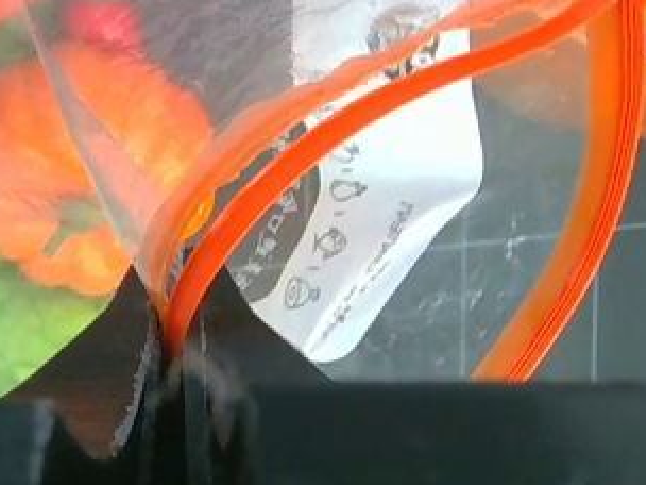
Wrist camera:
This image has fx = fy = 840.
Q: If I'm looking through this camera, how far away is the spot at 436,422? In meters, please.
A: 0.036m
Q: What distance separates the spot at 372,394 from the camera? In meters, please.
A: 0.035m
Q: Give me the depth of the spot at 100,358. In meters, please.
A: 0.094m
